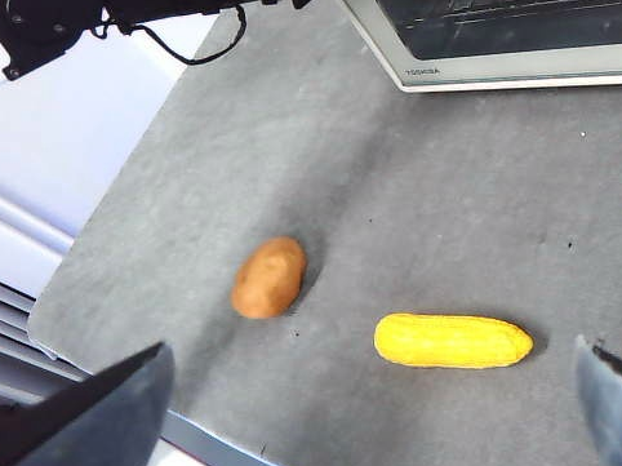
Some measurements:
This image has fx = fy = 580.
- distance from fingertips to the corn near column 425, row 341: 33.7 cm
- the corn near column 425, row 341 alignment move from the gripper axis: right 3.5 cm / down 16.9 cm
